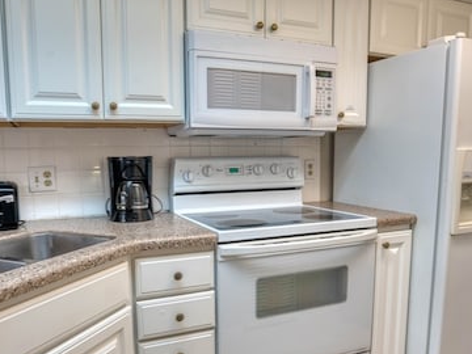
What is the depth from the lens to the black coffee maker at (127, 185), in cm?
172.9
